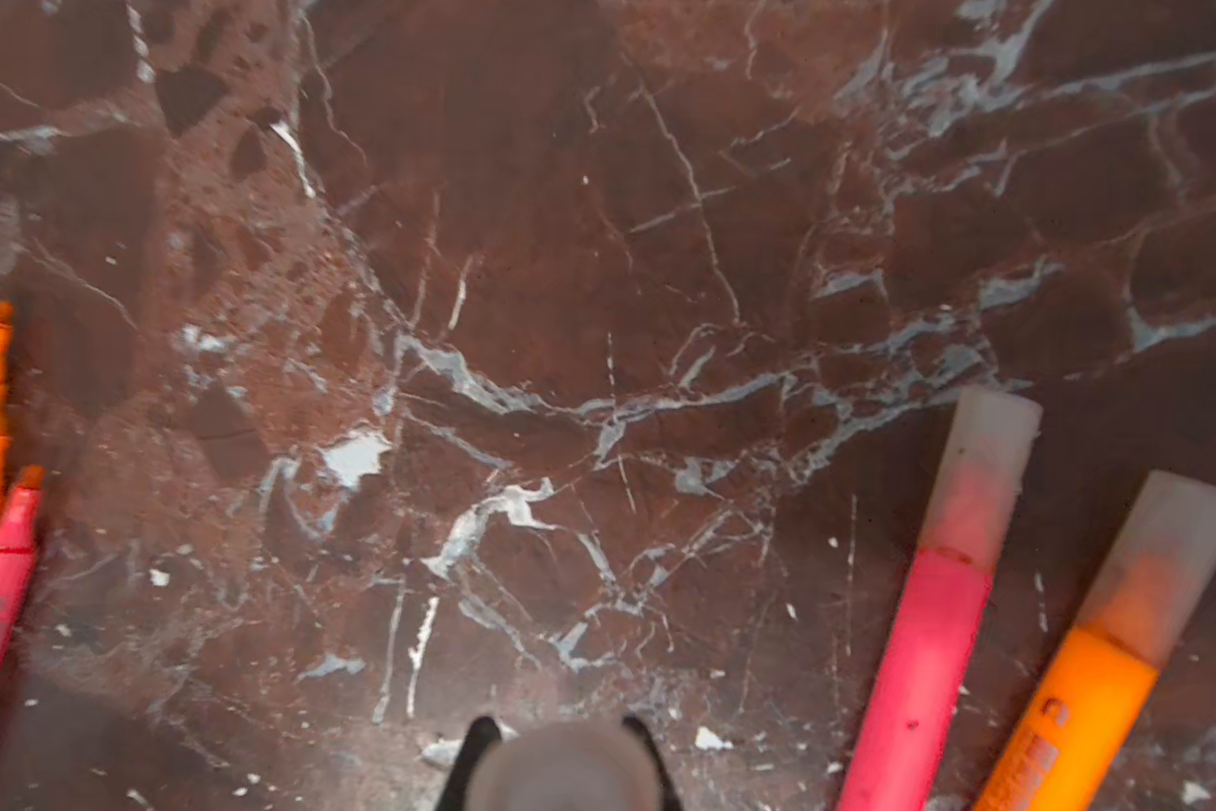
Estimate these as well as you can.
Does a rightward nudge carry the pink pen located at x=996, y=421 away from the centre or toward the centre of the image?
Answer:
away from the centre
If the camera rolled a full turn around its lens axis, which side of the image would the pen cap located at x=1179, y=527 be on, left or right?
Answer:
right
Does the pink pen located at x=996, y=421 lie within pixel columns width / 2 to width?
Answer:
yes
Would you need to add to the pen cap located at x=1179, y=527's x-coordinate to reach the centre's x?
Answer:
no
